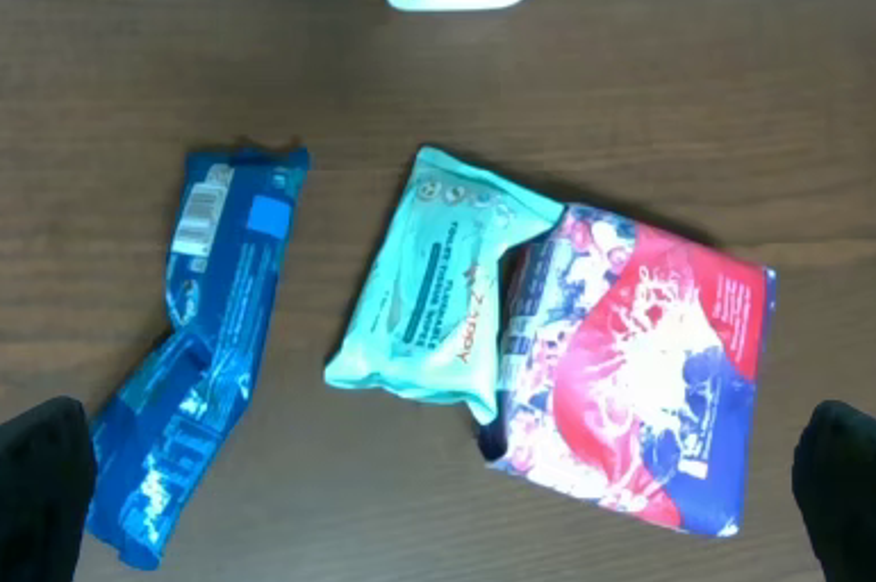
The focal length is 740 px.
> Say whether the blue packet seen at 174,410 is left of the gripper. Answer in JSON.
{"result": true}
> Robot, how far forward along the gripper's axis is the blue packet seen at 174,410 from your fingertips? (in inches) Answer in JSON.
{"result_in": 6.4}
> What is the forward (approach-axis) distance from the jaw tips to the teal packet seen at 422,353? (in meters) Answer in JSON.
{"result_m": 0.200}
